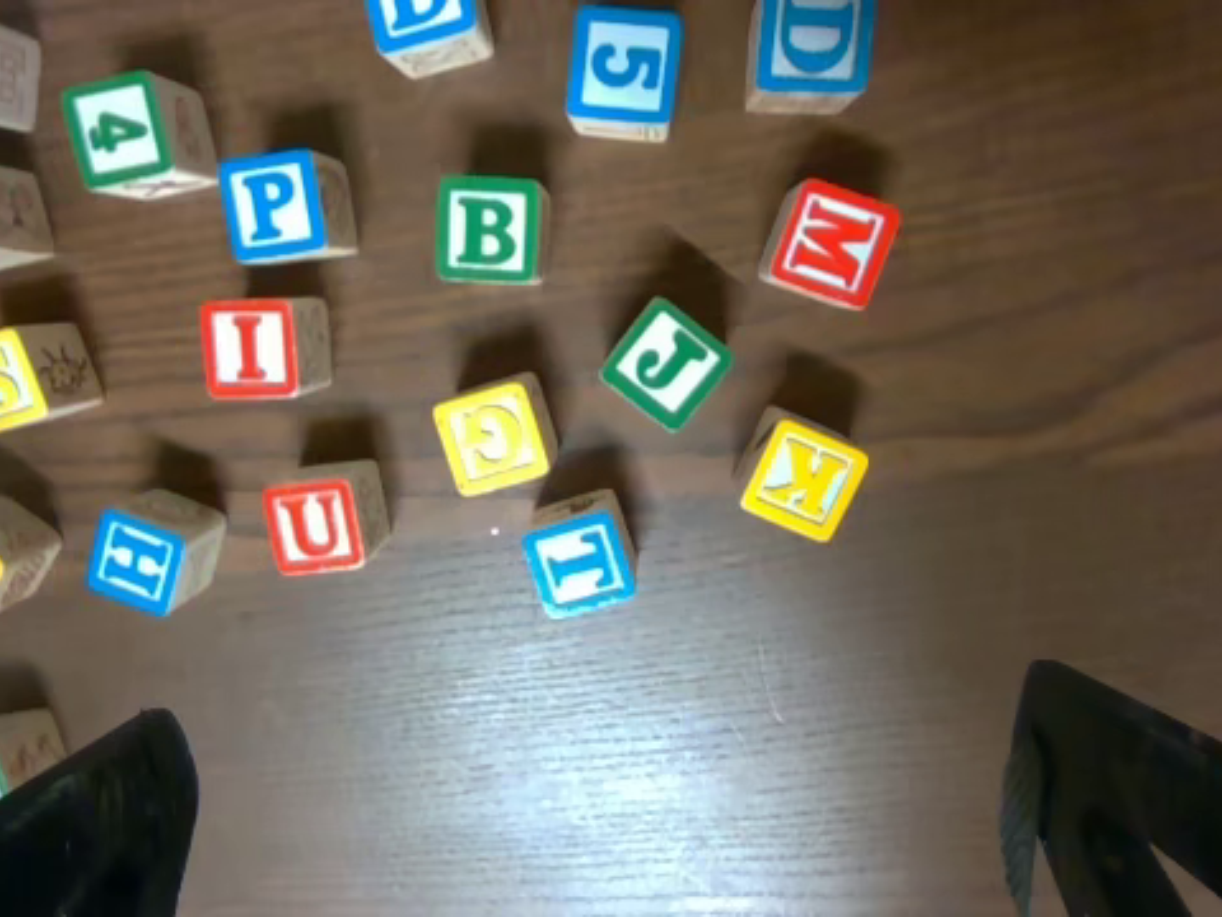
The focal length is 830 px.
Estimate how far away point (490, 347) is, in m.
0.28
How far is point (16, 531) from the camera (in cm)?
29.7
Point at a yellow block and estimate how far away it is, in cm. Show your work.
Position in the image: (813, 467)
Edge pixels: (759, 458), (848, 502)
Span in pixels = √((848 - 759)² + (502 - 458)²) = 99 px
True span ≈ 3.0 cm
Depth = focal length × true span / span in pixels = 830 × 3.0 / 99 = 25.2 cm
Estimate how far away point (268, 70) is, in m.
0.27
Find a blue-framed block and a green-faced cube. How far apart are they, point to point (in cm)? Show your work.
Blue-framed block: pixel (586, 72), depth ≈ 23.4 cm
Green-faced cube: pixel (665, 370), depth ≈ 24.9 cm
Gap in the image plane ≈ 8.7 cm
Depth gap = 24.9 - 23.4 = 1.5 cm
Total distance = √(gap in the image plane² + depth gap²) = √(8.7² + 1.5²) = 8.8 cm
